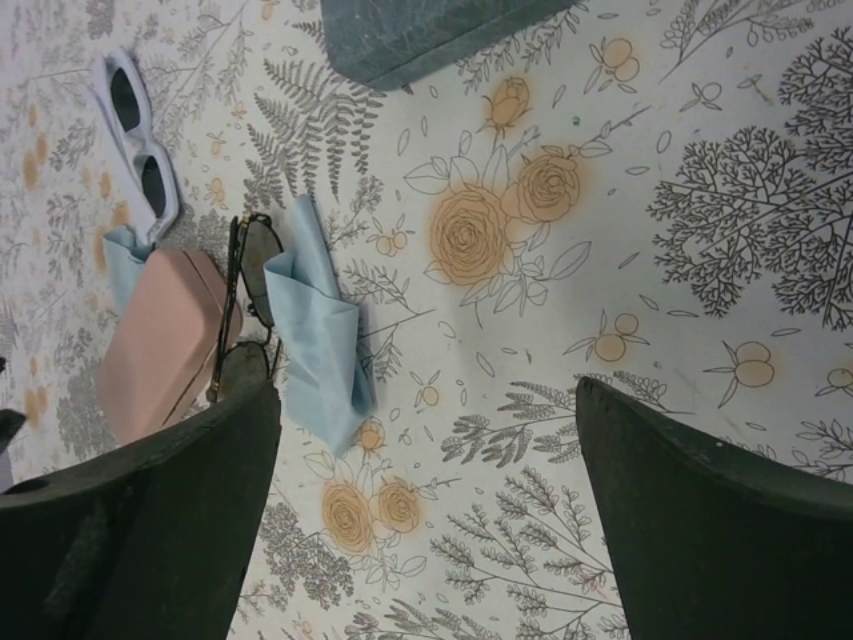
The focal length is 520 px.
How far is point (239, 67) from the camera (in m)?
0.314
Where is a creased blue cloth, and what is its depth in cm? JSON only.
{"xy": [329, 400], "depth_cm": 27.0}
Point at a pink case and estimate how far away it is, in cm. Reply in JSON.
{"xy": [161, 354], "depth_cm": 33.9}
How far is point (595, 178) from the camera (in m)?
0.195
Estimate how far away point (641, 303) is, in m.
0.189
